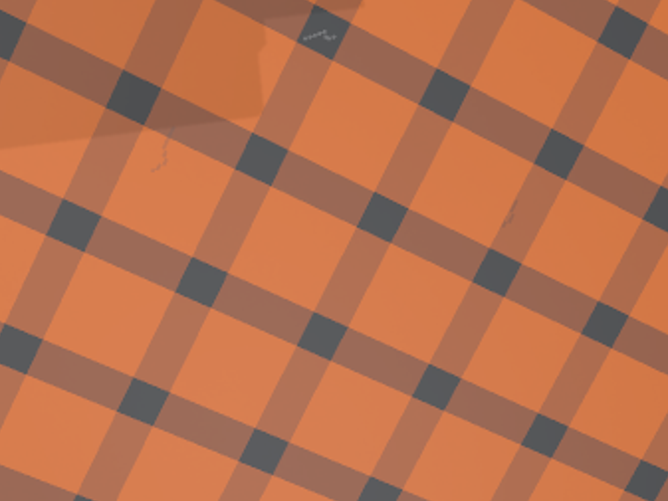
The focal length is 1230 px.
From the camera, how far is the spot at pixel (534, 238)?
=> Around 19.3 centimetres.
Check whether the distance from the camera to the spot at pixel (22, 169) exceeds 13 centimetres.
=> yes
What is the Euclidean distance between the spot at pixel (22, 169) and the spot at pixel (326, 155)?
=> Best guess: 4.4 centimetres.
How much is the distance from the spot at pixel (534, 238) to the spot at pixel (452, 424)?
=> They're about 3.3 centimetres apart.
